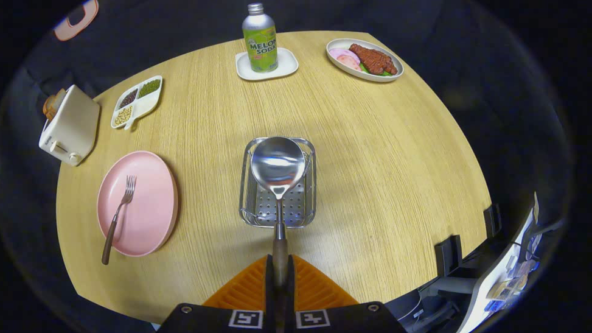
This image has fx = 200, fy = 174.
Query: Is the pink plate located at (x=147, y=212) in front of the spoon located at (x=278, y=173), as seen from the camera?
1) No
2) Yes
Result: 1)
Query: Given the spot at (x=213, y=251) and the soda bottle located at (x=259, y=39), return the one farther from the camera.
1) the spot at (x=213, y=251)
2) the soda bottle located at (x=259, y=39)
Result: 2)
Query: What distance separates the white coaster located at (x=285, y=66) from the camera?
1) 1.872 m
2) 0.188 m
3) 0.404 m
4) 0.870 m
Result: 3)
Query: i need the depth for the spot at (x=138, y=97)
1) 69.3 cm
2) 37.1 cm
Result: 2)
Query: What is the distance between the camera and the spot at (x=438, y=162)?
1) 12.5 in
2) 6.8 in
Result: 1)
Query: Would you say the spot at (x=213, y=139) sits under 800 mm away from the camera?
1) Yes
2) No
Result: 1)
